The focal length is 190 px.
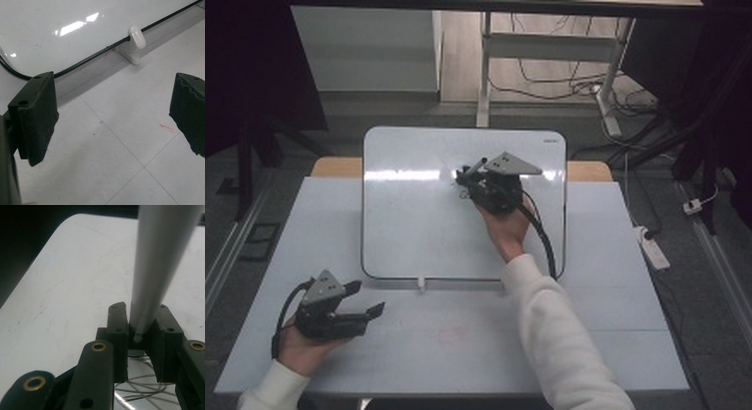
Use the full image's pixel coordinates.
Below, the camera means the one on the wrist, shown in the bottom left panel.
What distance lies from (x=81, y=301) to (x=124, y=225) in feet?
0.289

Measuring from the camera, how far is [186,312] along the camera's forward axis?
0.117 m

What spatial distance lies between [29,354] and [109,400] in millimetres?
146

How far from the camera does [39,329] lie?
18.3 centimetres

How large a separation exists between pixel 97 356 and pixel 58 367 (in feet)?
0.313

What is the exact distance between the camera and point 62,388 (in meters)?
0.066

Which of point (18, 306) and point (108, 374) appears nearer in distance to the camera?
point (108, 374)

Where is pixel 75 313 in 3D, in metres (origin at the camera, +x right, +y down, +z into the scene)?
(-0.023, 0.005, 0.166)

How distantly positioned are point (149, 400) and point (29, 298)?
0.173 m

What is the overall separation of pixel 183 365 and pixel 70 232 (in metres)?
0.212

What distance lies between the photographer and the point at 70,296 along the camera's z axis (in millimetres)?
179

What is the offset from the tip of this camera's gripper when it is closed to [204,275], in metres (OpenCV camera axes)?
(0.050, -0.028, 0.010)

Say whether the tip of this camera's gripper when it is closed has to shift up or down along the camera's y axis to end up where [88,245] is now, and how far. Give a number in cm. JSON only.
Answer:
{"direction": "up", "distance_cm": 7.2}

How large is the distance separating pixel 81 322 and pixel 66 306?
2.7 cm

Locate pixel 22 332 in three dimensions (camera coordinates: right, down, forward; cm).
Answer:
(-8.0, 2.5, 19.6)

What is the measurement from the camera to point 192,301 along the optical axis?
0.118 m

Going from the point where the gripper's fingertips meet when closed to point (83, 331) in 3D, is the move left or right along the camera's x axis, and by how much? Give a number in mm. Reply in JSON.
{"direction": "left", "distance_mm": 34}

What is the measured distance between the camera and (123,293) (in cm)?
14.7

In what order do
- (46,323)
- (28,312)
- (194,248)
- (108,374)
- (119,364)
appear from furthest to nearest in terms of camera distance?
(28,312) > (46,323) > (194,248) > (119,364) > (108,374)

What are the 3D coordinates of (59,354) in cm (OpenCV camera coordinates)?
(-3.5, 3.9, 15.6)

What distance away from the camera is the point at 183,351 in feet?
0.218

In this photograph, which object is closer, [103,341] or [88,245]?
[103,341]

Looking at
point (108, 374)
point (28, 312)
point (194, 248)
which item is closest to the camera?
point (108, 374)

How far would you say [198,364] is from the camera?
0.189 ft

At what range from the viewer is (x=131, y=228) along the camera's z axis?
0.176m

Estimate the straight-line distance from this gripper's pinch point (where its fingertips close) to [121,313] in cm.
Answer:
2.0
